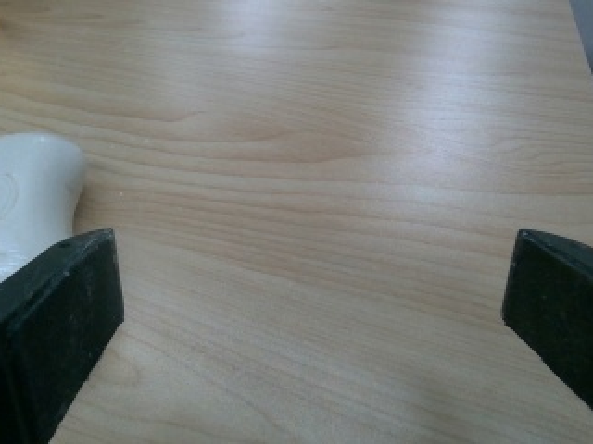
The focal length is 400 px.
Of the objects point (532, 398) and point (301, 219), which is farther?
point (301, 219)

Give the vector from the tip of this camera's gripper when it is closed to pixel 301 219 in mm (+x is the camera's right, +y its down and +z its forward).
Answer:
(-2, -8, 47)

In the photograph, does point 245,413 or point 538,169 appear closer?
point 245,413

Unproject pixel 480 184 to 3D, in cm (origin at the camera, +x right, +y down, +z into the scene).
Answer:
(7.8, -1.6, 17.4)

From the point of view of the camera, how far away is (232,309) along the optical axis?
13.2cm

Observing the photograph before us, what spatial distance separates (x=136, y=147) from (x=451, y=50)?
19.9 centimetres

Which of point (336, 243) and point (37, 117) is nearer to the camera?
point (336, 243)

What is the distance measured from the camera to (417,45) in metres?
0.261

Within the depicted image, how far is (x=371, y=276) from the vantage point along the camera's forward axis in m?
0.141

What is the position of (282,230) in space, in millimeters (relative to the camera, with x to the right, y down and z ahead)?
(-5, 3, 155)

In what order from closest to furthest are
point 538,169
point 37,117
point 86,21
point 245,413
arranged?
1. point 245,413
2. point 538,169
3. point 37,117
4. point 86,21

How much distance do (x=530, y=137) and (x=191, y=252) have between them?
16.6cm

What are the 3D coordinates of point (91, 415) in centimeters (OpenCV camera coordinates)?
(-5.7, 5.4, 10.9)

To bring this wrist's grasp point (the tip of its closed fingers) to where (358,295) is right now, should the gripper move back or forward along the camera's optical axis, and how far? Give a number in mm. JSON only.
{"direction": "forward", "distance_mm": 24}

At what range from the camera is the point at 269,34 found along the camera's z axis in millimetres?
275

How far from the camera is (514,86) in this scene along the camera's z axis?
0.744ft

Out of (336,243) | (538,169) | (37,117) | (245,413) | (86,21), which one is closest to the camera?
(245,413)

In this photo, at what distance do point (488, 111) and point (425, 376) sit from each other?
150mm

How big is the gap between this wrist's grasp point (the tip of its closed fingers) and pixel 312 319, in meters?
0.031

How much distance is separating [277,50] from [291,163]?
0.373 feet

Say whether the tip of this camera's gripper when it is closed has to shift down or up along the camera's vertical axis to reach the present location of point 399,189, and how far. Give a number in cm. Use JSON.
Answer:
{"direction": "up", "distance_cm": 2.0}

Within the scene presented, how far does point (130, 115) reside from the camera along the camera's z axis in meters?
0.208

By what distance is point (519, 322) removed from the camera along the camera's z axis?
0.292 ft

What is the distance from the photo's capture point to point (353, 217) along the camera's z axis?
0.525 ft

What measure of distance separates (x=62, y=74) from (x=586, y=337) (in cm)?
27.8

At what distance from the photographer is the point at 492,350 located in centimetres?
12.4

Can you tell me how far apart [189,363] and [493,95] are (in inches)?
8.05
